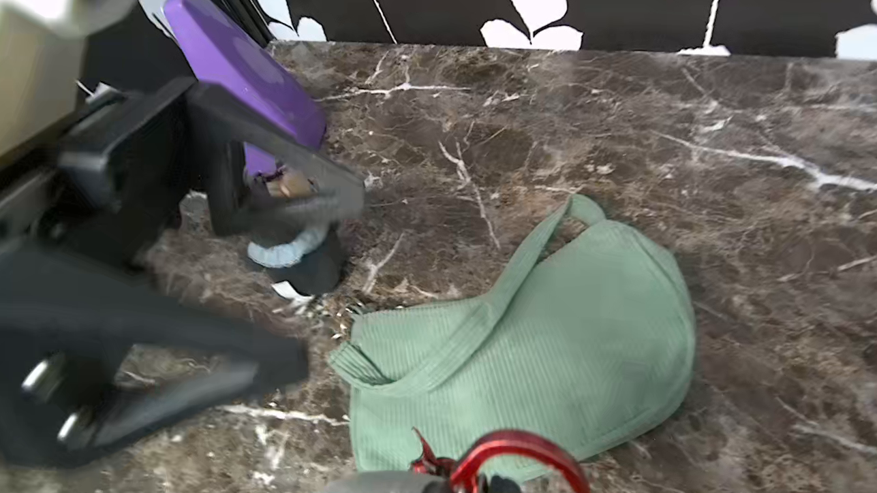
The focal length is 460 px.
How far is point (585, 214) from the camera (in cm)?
39.9
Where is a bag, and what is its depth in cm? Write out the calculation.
Pixel: (559, 356)
Endpoints: (355, 456), (680, 273)
Size in the image = √((680 − 355)² + (456 − 273)²) = 373 px
True size ≈ 25.8 cm
Distance = focal length × true size / size in the image = 460 × 25.8 / 373 = 31.8 cm
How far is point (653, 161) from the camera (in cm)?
42.8
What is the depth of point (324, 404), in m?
0.388
